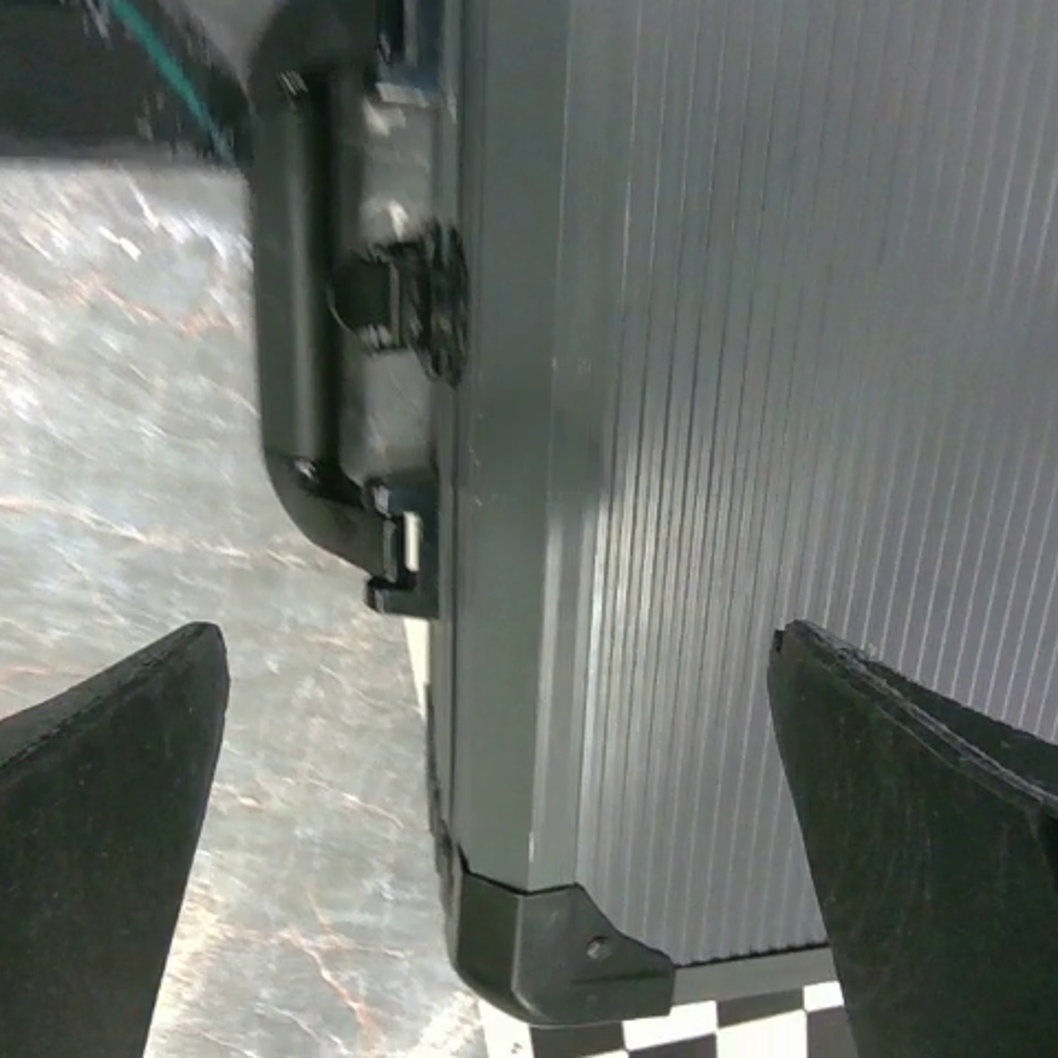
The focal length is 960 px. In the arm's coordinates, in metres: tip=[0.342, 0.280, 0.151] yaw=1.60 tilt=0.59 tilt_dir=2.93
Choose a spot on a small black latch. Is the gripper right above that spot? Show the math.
Small black latch: pixel (397, 292)
Going straight down, the gripper lands at: (461, 542)
Gap right in the image ≈ -0.009 m
Gap up in the image ≈ 0.047 m
Image right, in the arm's axes = (cos(yaw), sin(yaw)) = (cos(1.60), sin(1.60)) = (-0.029, 1.000)
Image up, in the arm's axes = (-sin(yaw), cos(yaw)) = (-1.000, -0.029)
Move = gap right × image right + gap up × image up = -0.009 × (-0.029, 1.000) + 0.047 × (-1.000, -0.029) = (-0.047, -0.010) m
New position = tip + move = (0.342, 0.280) + (-0.047, -0.010) = (0.295, 0.270) m
Distance to move = √((-0.047)² + (-0.010)²) = 0.048 m
Lined up (within 0.02 m)? 0.048 ≥ 0.02, so no
